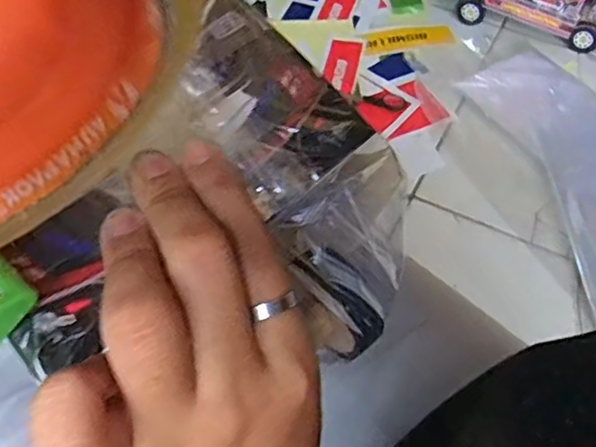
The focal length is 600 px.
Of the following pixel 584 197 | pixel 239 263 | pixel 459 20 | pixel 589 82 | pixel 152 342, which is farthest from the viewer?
pixel 459 20

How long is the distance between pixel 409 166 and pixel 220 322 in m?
0.66

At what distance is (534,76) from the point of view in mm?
864

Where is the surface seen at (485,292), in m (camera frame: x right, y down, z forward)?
(0.220, 0.081, 0.693)

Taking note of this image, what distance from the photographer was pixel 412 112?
82.5 centimetres

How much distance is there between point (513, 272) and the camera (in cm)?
70.0

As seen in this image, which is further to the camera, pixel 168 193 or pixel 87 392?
pixel 168 193

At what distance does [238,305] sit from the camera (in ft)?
0.54

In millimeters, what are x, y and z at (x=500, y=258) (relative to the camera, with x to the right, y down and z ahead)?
(244, 43, 711)

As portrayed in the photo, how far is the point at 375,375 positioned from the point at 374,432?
0.04m

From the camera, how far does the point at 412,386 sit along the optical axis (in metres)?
0.45

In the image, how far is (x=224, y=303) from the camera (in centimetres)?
16.2

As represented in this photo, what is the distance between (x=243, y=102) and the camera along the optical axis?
0.21 meters

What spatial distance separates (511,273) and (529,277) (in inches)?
0.84

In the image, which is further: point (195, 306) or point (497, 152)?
point (497, 152)

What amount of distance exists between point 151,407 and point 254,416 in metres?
0.03

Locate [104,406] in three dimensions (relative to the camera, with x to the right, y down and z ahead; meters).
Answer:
(-0.046, 0.043, 0.152)

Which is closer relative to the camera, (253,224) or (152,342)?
(152,342)

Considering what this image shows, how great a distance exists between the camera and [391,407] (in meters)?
0.44

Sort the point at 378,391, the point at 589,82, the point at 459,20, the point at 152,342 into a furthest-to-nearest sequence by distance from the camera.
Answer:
the point at 459,20 > the point at 589,82 > the point at 378,391 > the point at 152,342

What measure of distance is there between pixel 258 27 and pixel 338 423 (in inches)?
11.96

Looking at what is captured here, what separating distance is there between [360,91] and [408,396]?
53.3 cm

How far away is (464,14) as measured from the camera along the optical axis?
936mm
